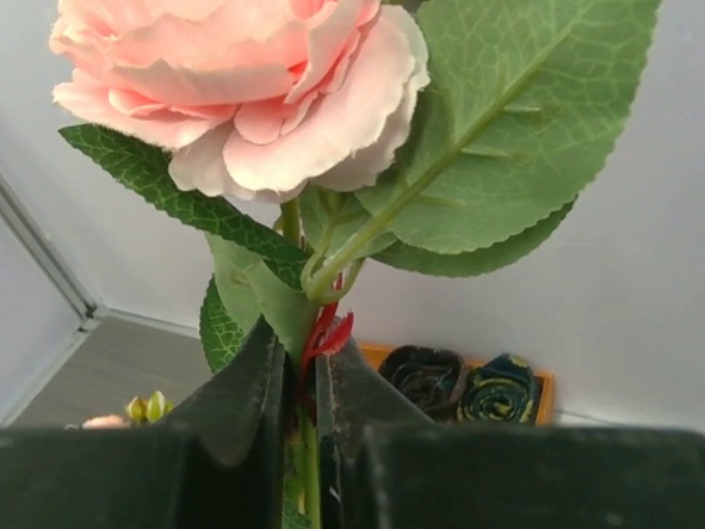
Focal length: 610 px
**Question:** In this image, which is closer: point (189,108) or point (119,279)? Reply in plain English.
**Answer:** For point (189,108) versus point (119,279), closer to the camera is point (189,108).

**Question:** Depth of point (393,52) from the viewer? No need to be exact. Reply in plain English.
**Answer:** The camera sees point (393,52) at a depth of 9 cm.

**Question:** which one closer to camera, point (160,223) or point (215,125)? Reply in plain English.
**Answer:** Of point (160,223) and point (215,125), the one in front from the camera's view is point (215,125).

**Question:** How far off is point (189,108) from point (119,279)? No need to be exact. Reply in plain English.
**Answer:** Point (119,279) and point (189,108) sit about 91 cm from each other.

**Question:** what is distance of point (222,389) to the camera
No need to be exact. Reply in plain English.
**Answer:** Point (222,389) appears at a camera distance of 9 cm.

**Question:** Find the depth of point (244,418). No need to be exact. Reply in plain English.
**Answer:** The distance between the lens and point (244,418) is 8 cm.

